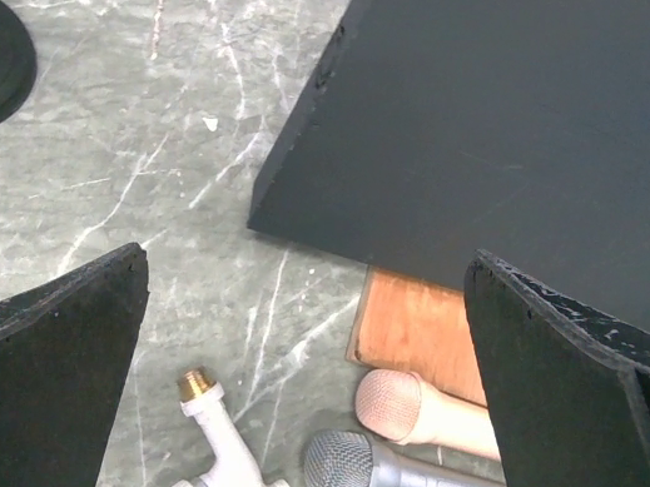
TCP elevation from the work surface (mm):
244
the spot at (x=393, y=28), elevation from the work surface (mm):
187
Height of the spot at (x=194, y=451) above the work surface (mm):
0
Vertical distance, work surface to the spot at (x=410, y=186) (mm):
105
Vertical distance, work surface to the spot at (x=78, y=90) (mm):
0
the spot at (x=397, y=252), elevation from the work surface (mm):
51
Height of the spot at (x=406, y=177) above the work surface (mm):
111
